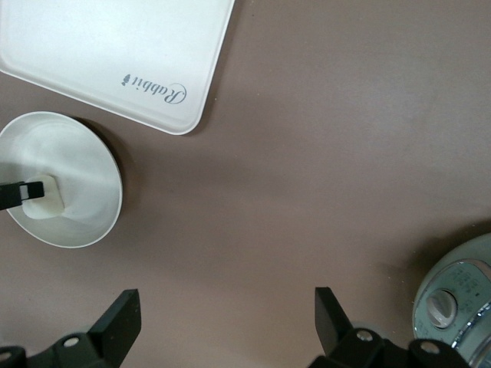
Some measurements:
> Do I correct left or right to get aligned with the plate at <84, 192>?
Left
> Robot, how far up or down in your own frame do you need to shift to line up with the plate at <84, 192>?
17 mm up
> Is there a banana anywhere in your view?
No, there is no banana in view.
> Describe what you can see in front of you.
I'm looking down at a brownish surface with a white rectangular tray at the top left and a round white dish at the left edge, which has a pale object and a black piece over it. At the right edge is part of a pale green appliance with a dial. Two black gripper fingers reach in from the bottom.
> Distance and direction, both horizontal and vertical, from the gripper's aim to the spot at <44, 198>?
275 mm to the left / 11 mm up
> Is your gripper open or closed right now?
My gripper is open, with its two black fingers spread apart.
